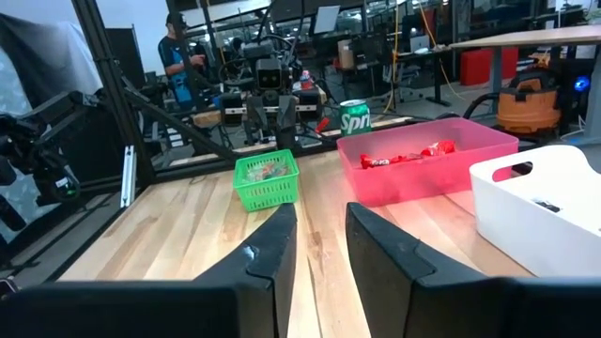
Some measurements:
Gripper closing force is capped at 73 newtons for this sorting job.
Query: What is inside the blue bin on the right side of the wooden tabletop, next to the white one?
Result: That bin is pink, not blue, and it holds some red and white items that look like wrapped packages.
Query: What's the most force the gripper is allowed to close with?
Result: 73 newtons
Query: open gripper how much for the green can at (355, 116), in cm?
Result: 5.9cm.
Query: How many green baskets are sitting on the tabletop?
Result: Just one
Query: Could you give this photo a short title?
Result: Robot gripper over a workshop table
